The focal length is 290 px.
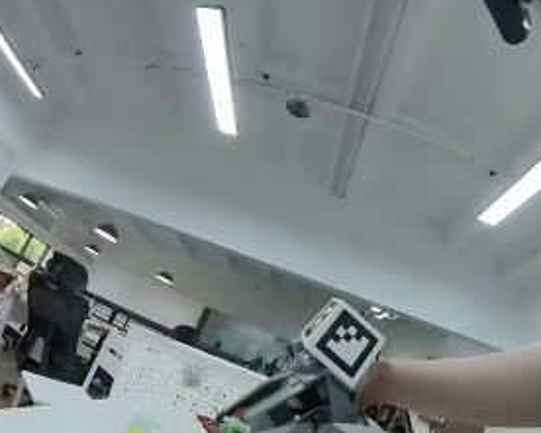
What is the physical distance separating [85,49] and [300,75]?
3.097m

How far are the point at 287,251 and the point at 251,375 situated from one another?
3255 mm

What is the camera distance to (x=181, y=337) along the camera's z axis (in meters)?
2.257

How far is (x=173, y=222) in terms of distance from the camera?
391.8 centimetres

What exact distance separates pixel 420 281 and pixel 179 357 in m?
3.599

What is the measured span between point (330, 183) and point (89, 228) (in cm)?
565.9

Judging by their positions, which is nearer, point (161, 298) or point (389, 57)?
point (389, 57)

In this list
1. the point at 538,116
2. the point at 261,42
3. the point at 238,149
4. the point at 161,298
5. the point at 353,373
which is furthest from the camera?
the point at 161,298

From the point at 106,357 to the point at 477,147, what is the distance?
349.7cm

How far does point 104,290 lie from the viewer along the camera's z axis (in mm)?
6118

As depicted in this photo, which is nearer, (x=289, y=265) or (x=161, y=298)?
(x=289, y=265)

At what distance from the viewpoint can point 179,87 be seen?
3775 mm

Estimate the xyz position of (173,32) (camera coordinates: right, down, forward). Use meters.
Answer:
(-1.091, -2.060, 3.144)

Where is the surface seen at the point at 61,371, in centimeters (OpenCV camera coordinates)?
(-139.0, 91.4, 157.0)

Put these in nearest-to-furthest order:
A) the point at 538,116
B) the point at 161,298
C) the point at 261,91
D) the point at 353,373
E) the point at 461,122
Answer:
the point at 353,373 → the point at 538,116 → the point at 461,122 → the point at 261,91 → the point at 161,298

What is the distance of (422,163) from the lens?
3.021m

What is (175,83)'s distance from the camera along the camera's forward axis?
12.305 ft

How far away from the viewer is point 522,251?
2969 mm

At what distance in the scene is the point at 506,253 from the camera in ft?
10.335

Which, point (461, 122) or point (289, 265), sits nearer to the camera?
point (461, 122)

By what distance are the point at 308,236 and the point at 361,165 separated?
1083mm

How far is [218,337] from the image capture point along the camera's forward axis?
17.684 feet

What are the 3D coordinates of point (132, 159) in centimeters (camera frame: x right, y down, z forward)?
(-209.0, -90.6, 447.5)
